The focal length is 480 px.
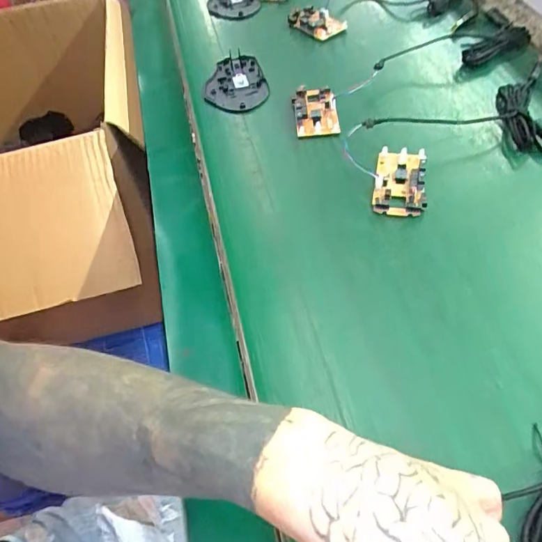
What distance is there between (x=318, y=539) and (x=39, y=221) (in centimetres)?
47.7

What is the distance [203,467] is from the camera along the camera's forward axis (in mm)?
216

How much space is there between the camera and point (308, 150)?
48.6 cm

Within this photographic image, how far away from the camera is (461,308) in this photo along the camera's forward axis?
14.37 inches

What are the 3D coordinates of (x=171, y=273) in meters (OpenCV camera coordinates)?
(-0.089, 0.002, 0.427)

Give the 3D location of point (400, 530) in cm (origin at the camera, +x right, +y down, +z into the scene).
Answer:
(5.2, 10.5, 19.2)

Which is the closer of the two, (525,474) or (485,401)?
(525,474)

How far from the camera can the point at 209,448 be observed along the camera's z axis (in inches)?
8.44

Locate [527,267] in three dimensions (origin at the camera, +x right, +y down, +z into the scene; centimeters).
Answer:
(20.4, -0.2, 37.7)

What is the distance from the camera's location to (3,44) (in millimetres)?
798

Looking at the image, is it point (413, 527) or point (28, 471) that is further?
point (28, 471)

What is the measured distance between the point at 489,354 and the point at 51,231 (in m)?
0.466

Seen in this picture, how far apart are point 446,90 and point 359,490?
1.628ft

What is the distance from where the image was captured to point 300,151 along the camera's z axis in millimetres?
487

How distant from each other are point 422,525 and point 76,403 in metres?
0.179

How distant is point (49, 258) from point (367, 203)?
369 millimetres

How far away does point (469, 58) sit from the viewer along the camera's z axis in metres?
0.563

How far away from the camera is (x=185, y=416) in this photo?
23.3 cm

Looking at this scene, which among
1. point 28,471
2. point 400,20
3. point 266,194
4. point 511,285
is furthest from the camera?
point 400,20

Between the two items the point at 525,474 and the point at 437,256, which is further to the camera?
the point at 437,256

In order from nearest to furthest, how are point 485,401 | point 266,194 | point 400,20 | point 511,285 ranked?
point 485,401
point 511,285
point 266,194
point 400,20

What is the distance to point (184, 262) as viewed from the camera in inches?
16.84

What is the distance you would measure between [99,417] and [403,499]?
0.504 ft
